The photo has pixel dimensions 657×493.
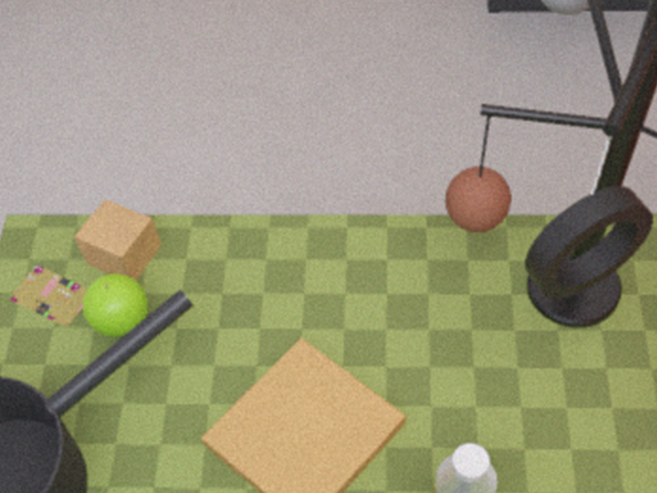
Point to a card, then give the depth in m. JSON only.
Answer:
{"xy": [50, 295], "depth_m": 1.052}

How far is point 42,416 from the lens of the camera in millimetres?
934

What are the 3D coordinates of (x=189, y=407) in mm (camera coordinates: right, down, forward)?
(-150, 173, 959)

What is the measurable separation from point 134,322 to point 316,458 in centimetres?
25.5

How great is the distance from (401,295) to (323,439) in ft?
0.68

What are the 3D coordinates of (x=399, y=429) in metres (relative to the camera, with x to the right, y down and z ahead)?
(0.074, 0.191, 0.927)

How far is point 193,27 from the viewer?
2.41m

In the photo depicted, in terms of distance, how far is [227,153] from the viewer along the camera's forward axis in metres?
2.14

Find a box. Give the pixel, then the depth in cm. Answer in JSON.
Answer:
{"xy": [117, 240], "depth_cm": 102.6}

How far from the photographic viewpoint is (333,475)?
2.895ft

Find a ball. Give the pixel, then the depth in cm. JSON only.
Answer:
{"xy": [478, 199], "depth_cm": 88.7}

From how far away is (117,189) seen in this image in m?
2.10

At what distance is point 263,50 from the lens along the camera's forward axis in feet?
7.69

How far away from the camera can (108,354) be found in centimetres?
87.8

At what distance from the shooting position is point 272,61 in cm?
231.9
